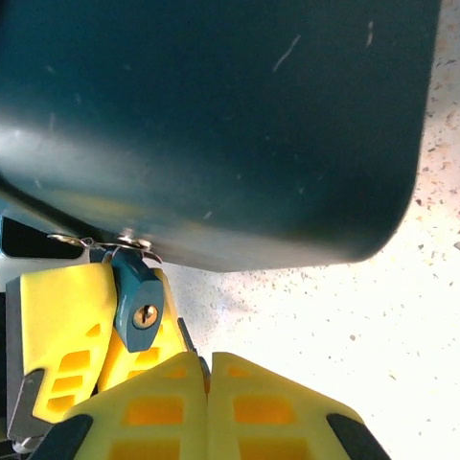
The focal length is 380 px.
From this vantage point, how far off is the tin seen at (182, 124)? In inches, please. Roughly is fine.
Estimated at 2 inches.

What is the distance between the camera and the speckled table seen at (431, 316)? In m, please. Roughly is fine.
I'd estimate 0.14 metres.

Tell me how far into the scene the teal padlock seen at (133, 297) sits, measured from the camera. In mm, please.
Estimated at 117 millimetres.

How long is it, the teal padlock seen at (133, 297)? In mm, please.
Looks like 34 millimetres.

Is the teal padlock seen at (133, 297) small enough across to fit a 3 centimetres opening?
yes

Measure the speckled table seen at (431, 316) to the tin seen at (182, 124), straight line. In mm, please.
Around 128 millimetres, point to point.

